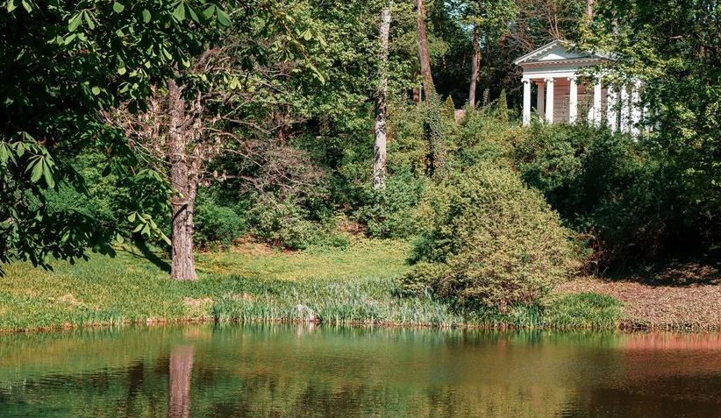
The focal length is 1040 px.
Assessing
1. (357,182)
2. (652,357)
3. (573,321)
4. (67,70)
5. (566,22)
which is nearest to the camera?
(67,70)

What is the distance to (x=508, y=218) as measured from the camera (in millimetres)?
26062

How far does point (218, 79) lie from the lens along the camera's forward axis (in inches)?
504

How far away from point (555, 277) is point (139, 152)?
14.7m

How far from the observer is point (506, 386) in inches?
733

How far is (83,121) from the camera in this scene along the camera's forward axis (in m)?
10.3

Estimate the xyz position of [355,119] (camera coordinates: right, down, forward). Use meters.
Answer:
(-0.18, -3.38, 39.31)

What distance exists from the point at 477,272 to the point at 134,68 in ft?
53.7

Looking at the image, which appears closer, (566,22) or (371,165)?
(371,165)

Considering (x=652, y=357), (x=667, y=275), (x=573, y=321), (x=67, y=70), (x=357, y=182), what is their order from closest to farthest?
(x=67, y=70) < (x=652, y=357) < (x=573, y=321) < (x=667, y=275) < (x=357, y=182)

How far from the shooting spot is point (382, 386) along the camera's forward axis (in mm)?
18493

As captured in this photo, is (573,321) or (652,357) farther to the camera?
(573,321)

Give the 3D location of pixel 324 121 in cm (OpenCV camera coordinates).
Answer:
(-144, -358, 4251)

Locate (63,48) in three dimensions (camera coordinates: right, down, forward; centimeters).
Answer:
(-266, -144, 950)

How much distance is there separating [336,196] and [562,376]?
22.3m

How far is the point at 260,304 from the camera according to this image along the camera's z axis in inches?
1086

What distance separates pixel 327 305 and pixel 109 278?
6.07 metres

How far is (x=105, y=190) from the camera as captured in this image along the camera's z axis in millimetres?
34856

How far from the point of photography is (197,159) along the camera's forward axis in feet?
101

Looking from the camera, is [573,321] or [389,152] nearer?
[573,321]

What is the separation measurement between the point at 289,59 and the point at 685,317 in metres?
17.7

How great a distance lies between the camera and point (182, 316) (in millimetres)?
27123

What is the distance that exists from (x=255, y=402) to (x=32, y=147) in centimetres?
858
